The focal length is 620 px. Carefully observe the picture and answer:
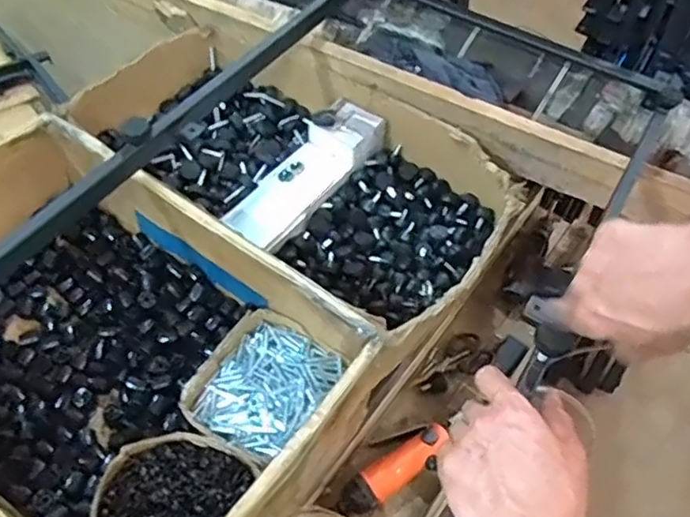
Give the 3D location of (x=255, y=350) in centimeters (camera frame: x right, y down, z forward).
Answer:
(-10.3, 10.5, 71.2)

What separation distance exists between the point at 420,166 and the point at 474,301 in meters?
0.21

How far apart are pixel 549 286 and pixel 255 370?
457mm

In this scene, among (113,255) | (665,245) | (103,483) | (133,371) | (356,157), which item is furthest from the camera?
(356,157)

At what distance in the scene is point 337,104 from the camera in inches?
36.23

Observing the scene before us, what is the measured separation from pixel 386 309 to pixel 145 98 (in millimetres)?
508

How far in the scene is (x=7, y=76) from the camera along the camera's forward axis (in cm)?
183.7

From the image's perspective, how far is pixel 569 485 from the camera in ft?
1.41

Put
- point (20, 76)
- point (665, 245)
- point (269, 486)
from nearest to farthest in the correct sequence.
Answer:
point (665, 245) < point (269, 486) < point (20, 76)

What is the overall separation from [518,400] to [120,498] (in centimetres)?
39.6

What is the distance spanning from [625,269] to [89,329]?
611 millimetres

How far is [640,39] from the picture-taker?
910mm

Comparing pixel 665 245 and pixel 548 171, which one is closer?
pixel 665 245

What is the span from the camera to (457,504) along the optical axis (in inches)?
17.86

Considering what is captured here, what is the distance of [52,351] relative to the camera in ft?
2.44

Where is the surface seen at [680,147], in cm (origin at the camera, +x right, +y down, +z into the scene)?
(45.1, -15.0, 83.1)

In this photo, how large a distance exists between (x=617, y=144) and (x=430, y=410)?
44.8 cm

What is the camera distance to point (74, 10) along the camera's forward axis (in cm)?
240.3

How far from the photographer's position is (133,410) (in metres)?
0.70

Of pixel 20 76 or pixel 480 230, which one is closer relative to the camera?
pixel 480 230

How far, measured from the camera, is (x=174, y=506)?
0.61 m

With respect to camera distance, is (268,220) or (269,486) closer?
(269,486)

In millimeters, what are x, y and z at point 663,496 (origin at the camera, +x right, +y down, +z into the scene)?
(705, 528, 1370)
